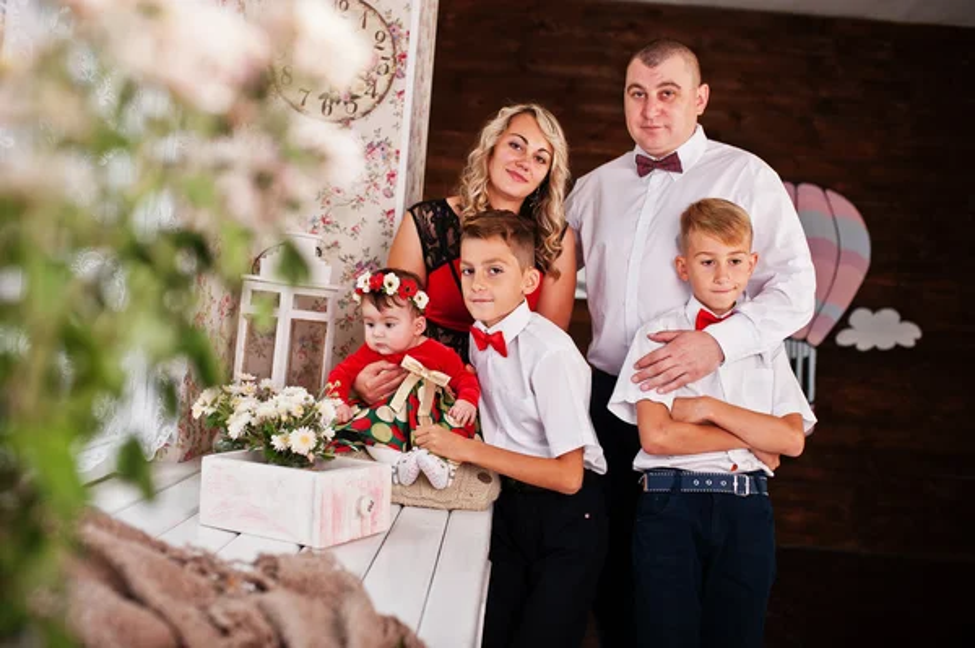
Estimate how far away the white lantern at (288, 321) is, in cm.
221.9
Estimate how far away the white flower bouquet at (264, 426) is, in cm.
159.9
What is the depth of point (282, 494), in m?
1.477
